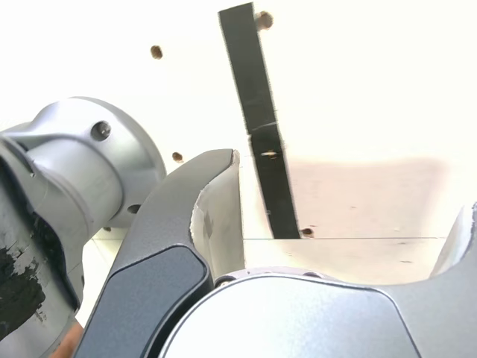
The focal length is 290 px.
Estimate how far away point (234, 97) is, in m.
0.167
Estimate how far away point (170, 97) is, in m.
0.178
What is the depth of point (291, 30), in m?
0.142
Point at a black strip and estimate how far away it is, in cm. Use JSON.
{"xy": [237, 20], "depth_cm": 14.6}
